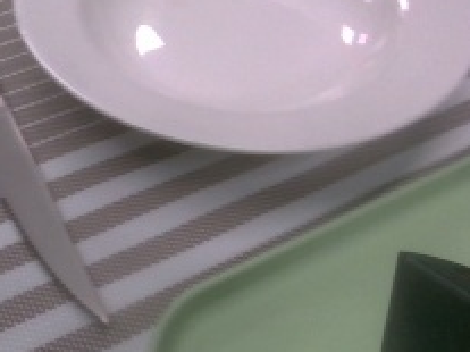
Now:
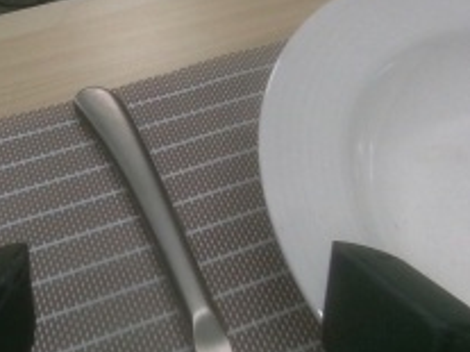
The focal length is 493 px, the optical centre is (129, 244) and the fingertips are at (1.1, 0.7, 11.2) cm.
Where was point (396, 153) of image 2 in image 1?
[130, 4]
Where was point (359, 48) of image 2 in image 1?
out of view
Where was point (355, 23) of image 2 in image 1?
out of view
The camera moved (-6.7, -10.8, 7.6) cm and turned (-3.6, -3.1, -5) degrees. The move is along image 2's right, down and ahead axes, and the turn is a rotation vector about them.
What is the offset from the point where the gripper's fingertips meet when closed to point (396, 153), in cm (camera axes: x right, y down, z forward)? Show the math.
Match in image 1: (130, 4)
Lens distortion: small
Without the rotation = (130, 4) rotated by (3.6, 3.1, 5) degrees = (180, -34)
Disparity in x = 180 - 396 = -216 px
Pixels from centre = 180 - 129 = 51 px
Depth = (focal length × move right - pixels from centre × move ahead) / disparity = (493 × (-6.7) - 51 × 7.6) / (-216) = (-3303.1 - 387.6) / (-216) = -3690.7 / (-216) = 17.1 cm
Right of the camera = (x - centre x) × depth / focal length = (396 - 129) × 17.1 / 493 = 9.3 cm
Down from the camera = (y - centre y) × depth / focal length = (153 - 244) × 17.1 / 493 = -3.2 cm
Offset = (right, down, depth) - fingertips = (9.3, -3.2, 17.1) - (1.1, 0.7, 11.2) = (8.2, -3.9, 5.9) cm
Between the fingers? no
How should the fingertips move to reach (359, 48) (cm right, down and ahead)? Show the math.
Match in image 1: out of view, so can't triangulate
Depth by eye ≈ 17.0 cm
Right of the camera = (x - centre x) × depth / focal length = (359 - 129) × 17.0 / 493 = 7.9 cm
Down from the camera = (y - centre y) × depth / focal length = (48 - 244) × 17.0 / 493 = -6.8 cm
Offset = (right, down, depth) - fingertips = (7.9, -6.8, 17.0) - (1.1, 0.7, 11.2) = (6.8, -7.5, 5.8) cm
Between the fingers? no
